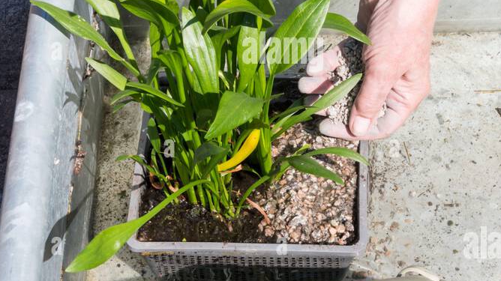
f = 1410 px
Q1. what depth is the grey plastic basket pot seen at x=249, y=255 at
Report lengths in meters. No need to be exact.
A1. 1.10 m.

